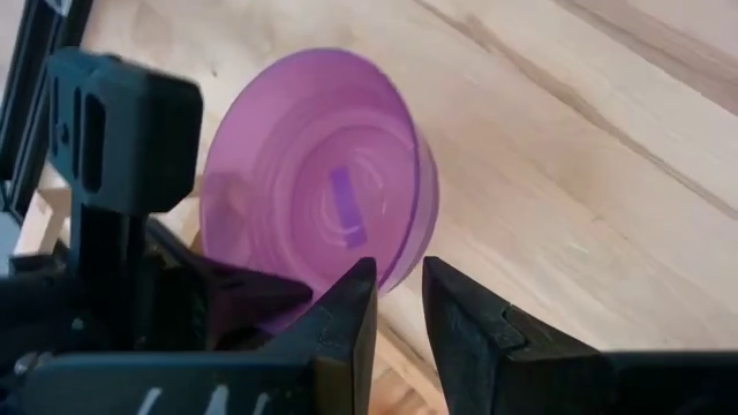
How long would a straight line from point 165,32 to point 510,232 be?
a: 823 mm
b: 394 mm
-> b
Distance of point 518,315 from the lens?
a: 145 mm
b: 70 mm
-> b
What's the range from the camera to point 703,107?
a: 227 mm
b: 384 mm
c: 134 mm
-> a
Estimate how far from the lens point 164,161 is.
a: 158 mm
b: 53 mm
c: 92 mm
-> c
